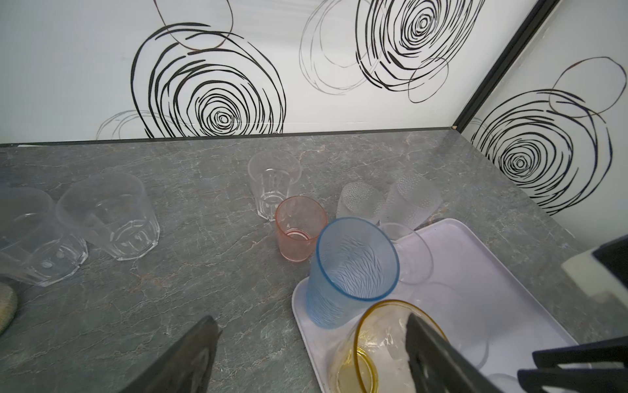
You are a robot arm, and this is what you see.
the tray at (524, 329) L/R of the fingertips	right
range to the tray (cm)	34.3
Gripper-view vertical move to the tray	down
